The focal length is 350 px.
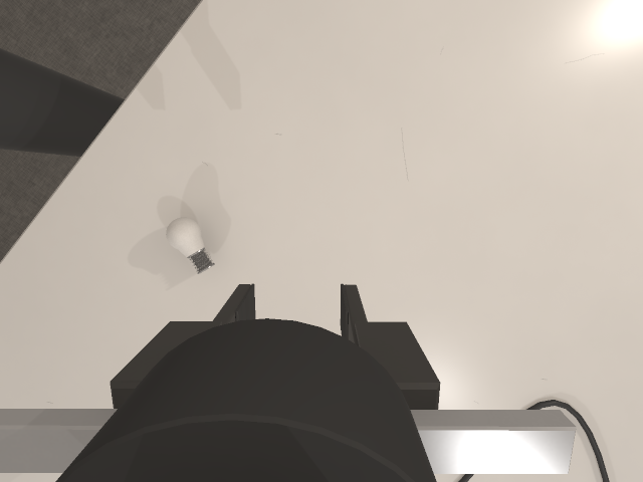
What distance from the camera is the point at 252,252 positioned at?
253 mm

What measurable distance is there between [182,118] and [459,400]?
0.969 feet

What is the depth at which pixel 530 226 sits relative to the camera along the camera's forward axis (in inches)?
9.86

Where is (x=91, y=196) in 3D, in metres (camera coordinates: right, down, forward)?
(-0.163, -0.032, 0.246)

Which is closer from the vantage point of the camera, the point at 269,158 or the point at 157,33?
the point at 269,158

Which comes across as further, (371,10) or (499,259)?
(499,259)

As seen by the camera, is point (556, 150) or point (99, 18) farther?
point (99, 18)

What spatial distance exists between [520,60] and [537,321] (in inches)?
7.37

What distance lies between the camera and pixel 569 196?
0.810 feet

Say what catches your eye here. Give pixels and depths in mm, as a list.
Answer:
- bulb (189,242): 232 mm

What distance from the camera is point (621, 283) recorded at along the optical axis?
0.847 ft

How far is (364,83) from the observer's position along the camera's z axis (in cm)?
23.3

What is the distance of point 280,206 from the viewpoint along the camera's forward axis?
247mm

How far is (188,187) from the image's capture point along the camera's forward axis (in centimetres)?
24.5

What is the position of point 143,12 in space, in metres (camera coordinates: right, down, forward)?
(-0.516, -0.661, 1.002)

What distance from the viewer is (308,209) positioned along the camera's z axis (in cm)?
24.8

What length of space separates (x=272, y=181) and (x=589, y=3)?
238 mm

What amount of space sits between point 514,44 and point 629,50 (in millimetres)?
77
